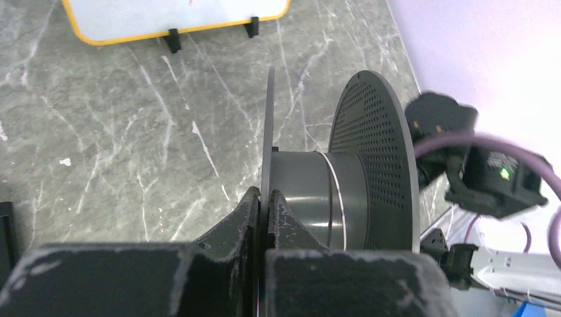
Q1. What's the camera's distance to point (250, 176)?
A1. It's 49.8 cm away.

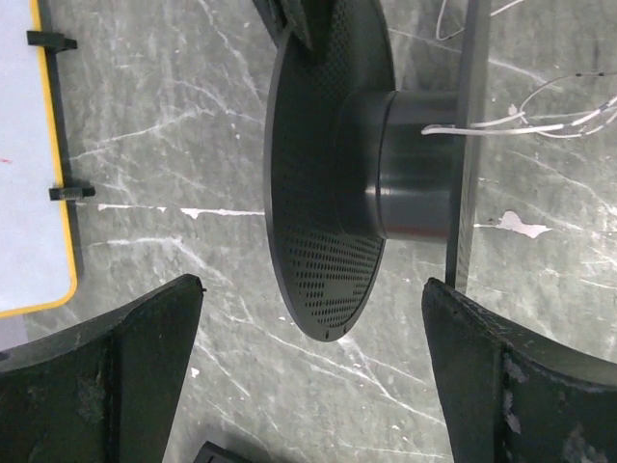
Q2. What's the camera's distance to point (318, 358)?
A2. It's 39.4 cm away.

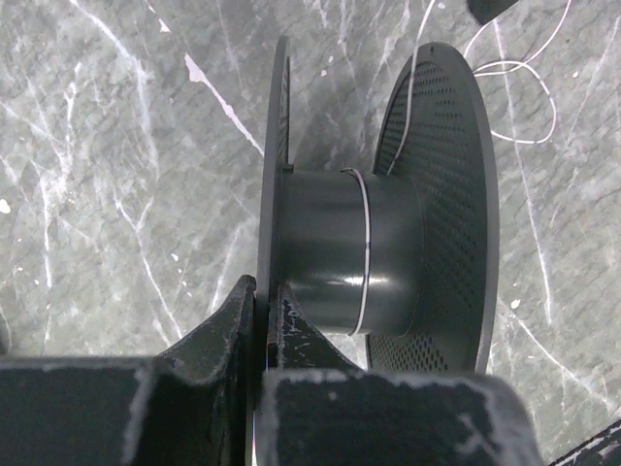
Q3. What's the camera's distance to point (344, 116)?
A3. It's 30.5 cm away.

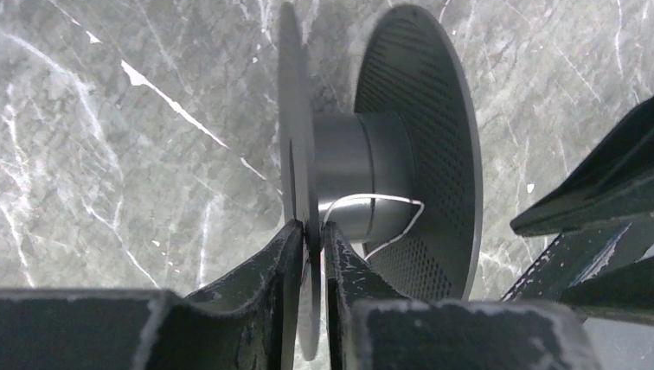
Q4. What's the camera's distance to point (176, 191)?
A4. It's 31.0 cm away.

